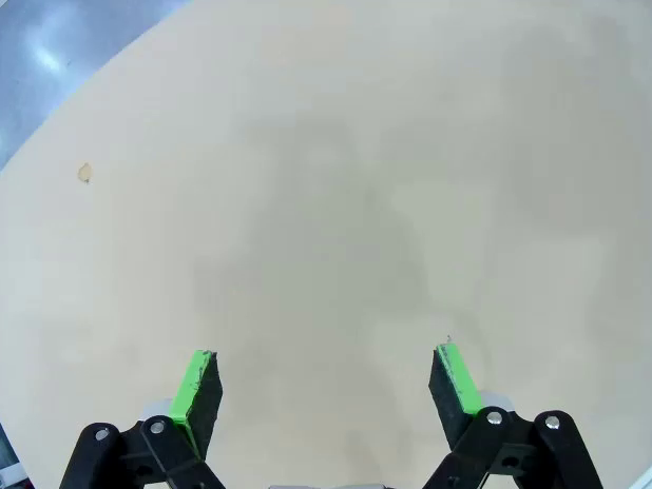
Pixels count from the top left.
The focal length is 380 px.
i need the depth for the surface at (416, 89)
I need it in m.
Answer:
Around 0.270m.
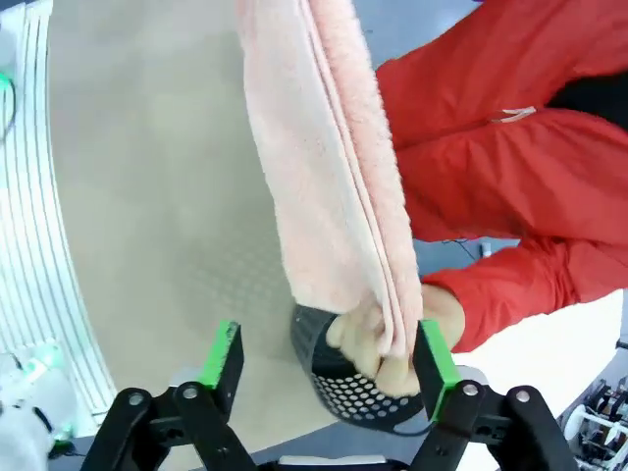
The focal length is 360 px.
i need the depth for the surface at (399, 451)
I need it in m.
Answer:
Around 1.881m.
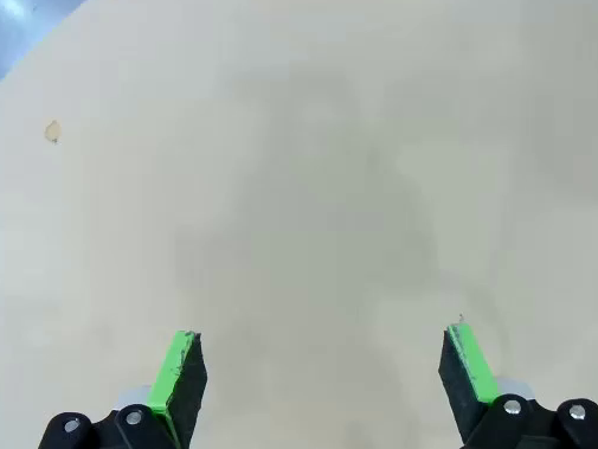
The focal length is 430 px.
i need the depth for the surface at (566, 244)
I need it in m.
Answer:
Around 0.233m.
